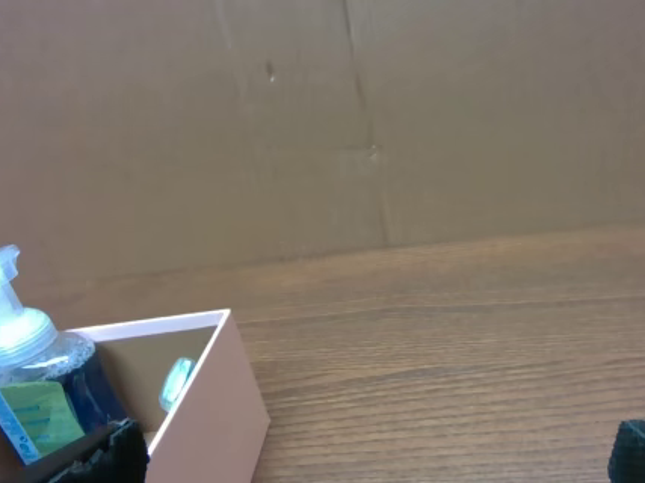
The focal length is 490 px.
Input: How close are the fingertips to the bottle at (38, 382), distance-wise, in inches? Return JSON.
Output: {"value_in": 12.2}
